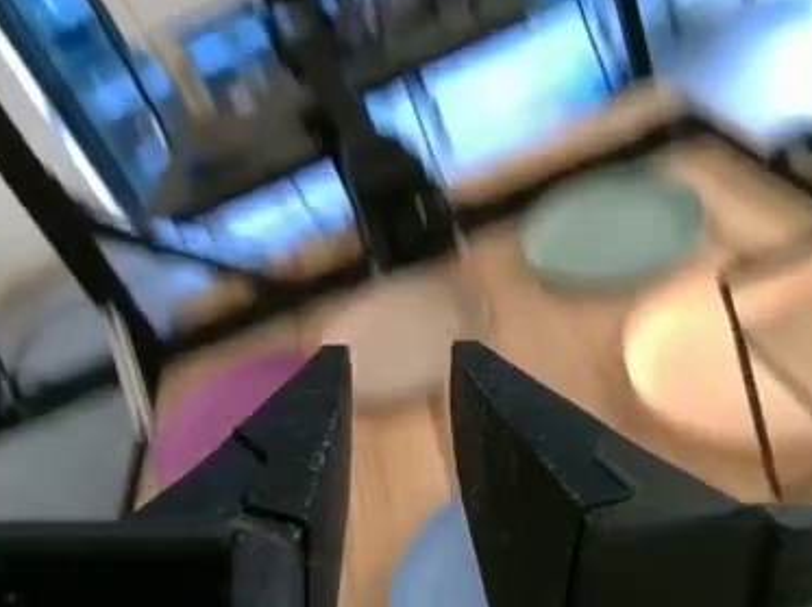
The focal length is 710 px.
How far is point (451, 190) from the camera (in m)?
0.946
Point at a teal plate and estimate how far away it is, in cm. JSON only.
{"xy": [614, 227], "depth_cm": 75.7}
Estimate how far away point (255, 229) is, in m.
1.201
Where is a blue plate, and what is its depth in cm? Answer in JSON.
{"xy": [425, 605], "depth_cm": 48.1}
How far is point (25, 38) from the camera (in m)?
3.065
